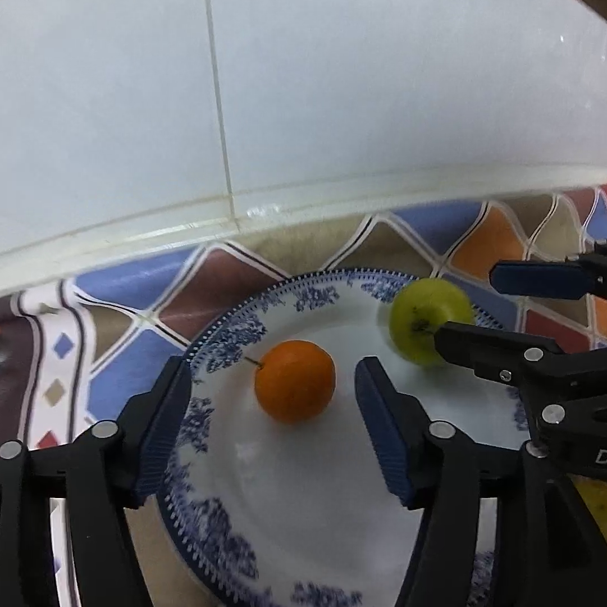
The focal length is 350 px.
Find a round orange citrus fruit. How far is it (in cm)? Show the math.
Location: (297, 374)
Opposite edges: (254, 381), (334, 381)
Apparent size = 334 - 254 = 80 px
Physical size ≈ 3.7 cm
Distance from the camera = focal length * physical size / apparent size = 350 * 3.7 / 80 = 16.2 cm
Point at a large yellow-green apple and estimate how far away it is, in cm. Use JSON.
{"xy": [424, 305], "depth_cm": 16.4}
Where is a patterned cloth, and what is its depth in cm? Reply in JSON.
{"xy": [87, 341], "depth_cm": 20.8}
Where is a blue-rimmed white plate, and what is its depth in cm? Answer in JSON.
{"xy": [284, 518], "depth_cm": 12.8}
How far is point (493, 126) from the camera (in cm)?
22.0
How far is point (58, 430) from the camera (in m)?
0.161
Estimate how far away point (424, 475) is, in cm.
6.4
